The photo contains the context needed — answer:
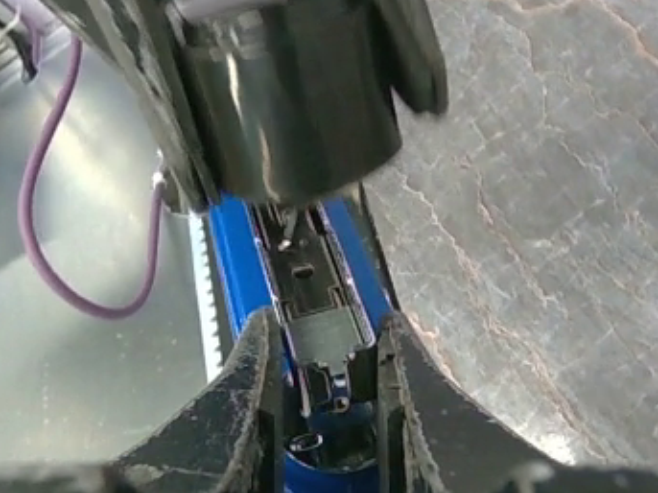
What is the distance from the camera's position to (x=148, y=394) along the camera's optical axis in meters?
0.487

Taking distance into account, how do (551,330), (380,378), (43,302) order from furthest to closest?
(43,302)
(551,330)
(380,378)

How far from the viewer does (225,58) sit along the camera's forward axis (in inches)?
3.67

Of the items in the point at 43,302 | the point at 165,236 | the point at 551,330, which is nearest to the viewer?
the point at 551,330

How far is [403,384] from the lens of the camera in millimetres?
104

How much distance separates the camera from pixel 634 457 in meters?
0.326

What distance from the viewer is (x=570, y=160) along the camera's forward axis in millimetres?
406

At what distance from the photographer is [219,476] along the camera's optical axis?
7.3cm

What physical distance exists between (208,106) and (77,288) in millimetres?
505

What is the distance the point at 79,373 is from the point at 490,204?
30.8 centimetres

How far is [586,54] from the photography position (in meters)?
0.430

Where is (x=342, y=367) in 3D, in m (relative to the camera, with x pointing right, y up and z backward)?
(0.002, -0.022, -0.135)

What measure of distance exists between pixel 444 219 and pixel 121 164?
0.987ft

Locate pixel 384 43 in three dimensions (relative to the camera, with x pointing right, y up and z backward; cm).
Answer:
(0.8, 2.9, -10.5)

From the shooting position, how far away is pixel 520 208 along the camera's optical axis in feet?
1.342

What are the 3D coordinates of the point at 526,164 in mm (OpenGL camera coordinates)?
(111, 46, -419)

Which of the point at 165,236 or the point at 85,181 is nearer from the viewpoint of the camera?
the point at 165,236

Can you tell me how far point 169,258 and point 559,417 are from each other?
29.7cm

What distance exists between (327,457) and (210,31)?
0.078 meters

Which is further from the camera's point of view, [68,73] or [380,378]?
[68,73]

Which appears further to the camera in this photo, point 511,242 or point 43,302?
point 43,302

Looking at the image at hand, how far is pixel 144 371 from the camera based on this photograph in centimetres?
49.8
